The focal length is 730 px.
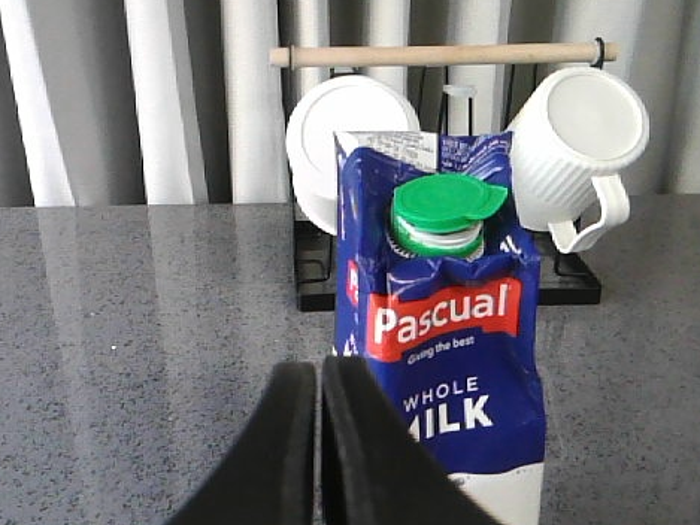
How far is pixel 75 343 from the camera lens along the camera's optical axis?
1.625 ft

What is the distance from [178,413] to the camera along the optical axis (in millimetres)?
433

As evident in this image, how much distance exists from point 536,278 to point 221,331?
0.326 m

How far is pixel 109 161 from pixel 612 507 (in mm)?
526

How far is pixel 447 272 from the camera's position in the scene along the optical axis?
221 millimetres

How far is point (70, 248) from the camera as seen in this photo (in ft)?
2.028

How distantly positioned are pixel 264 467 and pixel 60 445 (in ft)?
1.214

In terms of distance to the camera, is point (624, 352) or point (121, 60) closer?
point (624, 352)

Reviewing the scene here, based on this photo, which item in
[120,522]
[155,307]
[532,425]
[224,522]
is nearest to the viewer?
[224,522]

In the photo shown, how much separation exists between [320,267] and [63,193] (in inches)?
11.11

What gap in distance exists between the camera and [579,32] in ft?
2.161

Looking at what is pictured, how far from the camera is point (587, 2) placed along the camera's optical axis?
2.114ft

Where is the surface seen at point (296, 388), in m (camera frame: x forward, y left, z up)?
(0.101, 0.007, -0.017)

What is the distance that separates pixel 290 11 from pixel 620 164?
31.8cm

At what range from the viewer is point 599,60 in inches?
20.15

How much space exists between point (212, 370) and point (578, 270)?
0.948ft

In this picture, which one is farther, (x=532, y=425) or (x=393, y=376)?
(x=532, y=425)

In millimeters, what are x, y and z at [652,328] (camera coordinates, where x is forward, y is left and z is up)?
(523, -212, -46)

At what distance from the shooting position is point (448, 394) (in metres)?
0.234

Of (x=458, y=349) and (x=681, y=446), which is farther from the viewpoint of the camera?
(x=681, y=446)

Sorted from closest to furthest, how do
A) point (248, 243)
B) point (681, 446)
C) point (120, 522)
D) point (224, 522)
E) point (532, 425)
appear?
point (224, 522) < point (532, 425) < point (120, 522) < point (681, 446) < point (248, 243)

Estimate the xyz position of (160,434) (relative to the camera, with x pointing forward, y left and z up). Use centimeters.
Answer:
(41.6, 10.6, -9.6)

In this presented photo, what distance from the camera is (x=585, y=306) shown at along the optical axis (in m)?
0.546
